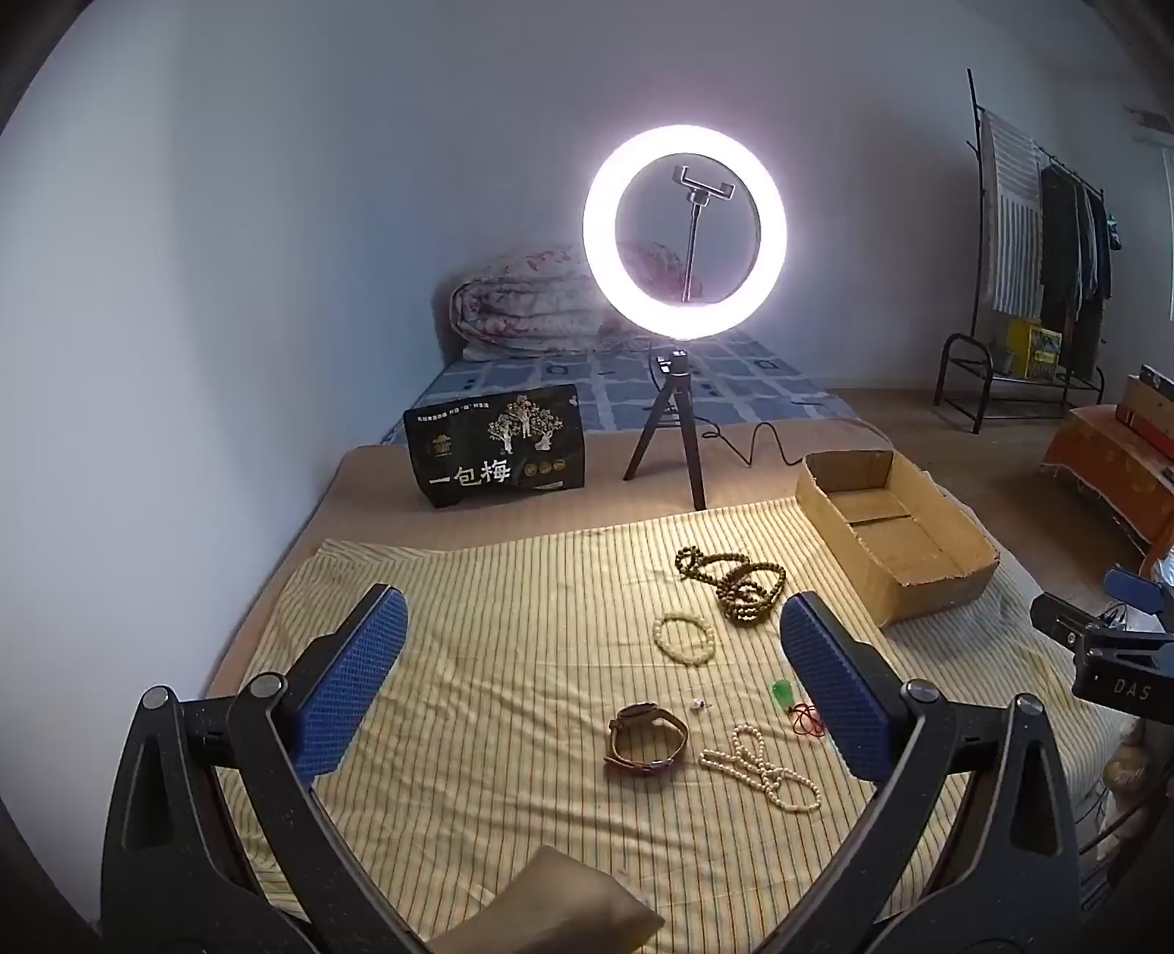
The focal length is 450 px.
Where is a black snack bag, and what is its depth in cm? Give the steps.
Location: (515, 439)
Endpoints: (411, 458), (582, 434)
Apparent size = √((582 - 411)² + (458 - 434)²) = 173 px
True size ≈ 23.1 cm
Distance = focal length · true size / apparent size = 450 · 23.1 / 173 = 60.1 cm
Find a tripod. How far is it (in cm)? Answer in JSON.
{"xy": [679, 379], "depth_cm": 55.4}
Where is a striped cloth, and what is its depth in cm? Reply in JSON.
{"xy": [475, 759], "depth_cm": 28.5}
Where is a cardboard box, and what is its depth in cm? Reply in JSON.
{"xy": [907, 548], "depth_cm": 44.5}
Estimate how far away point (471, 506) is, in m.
0.60
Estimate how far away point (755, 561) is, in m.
0.47
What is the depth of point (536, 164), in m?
1.46
